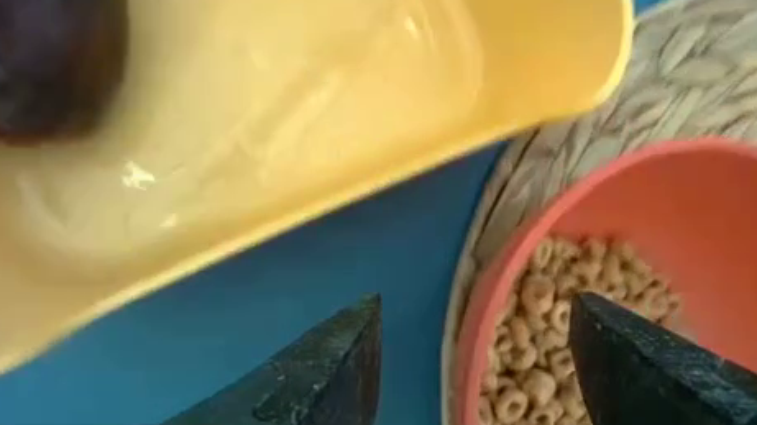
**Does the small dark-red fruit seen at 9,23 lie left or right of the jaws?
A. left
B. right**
A.

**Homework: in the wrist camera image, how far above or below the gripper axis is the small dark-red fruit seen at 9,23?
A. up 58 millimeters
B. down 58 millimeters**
A.

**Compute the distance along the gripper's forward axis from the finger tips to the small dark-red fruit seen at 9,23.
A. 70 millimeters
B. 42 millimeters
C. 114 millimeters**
B.

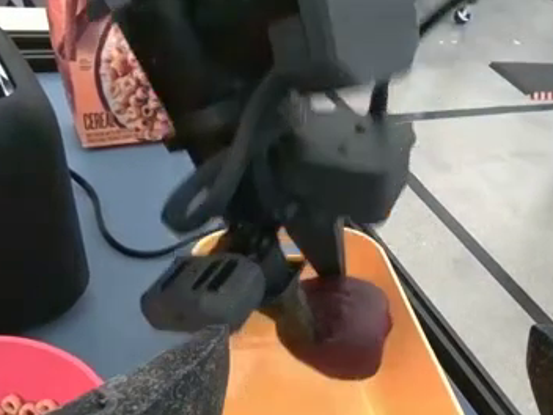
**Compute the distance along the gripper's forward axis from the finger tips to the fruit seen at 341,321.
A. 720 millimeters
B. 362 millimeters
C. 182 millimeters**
C.

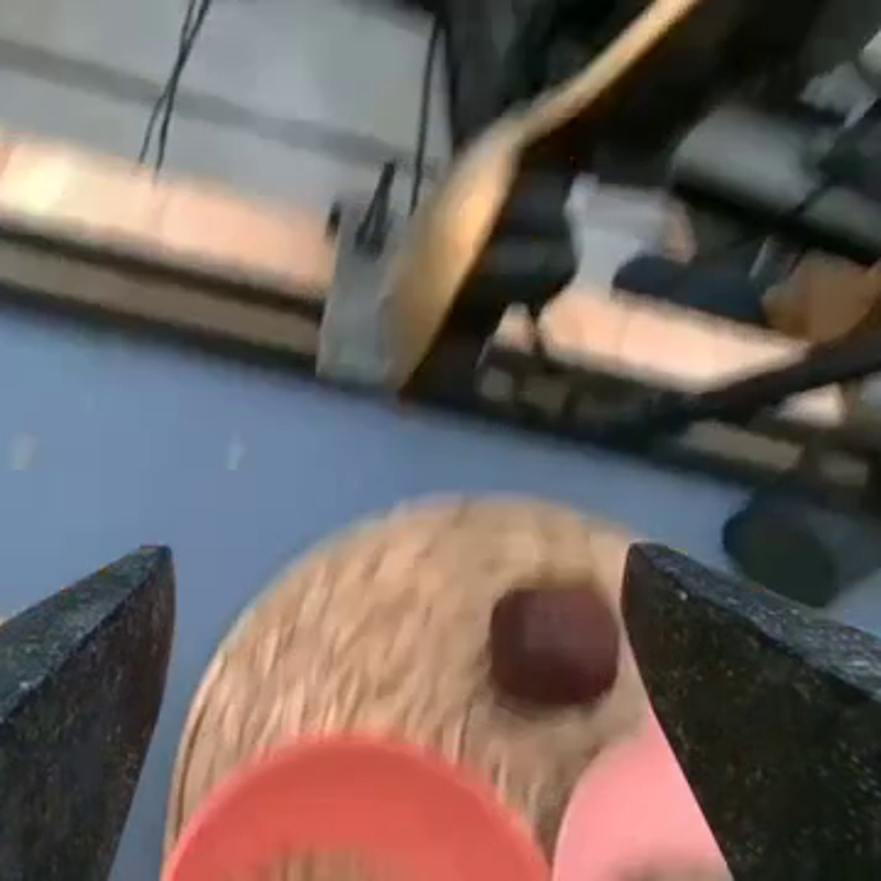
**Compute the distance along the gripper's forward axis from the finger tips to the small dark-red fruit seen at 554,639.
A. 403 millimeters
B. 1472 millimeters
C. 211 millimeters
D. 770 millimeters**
C.

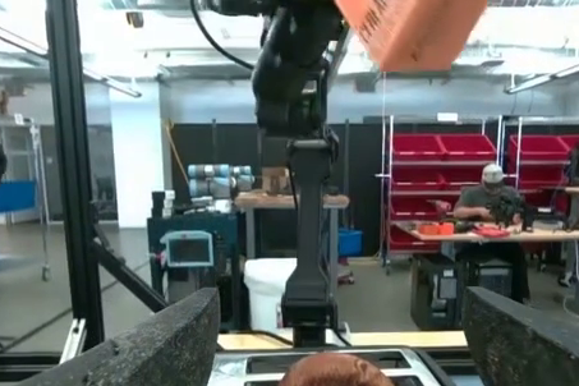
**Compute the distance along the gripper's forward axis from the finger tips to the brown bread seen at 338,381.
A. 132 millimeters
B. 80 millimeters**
A.

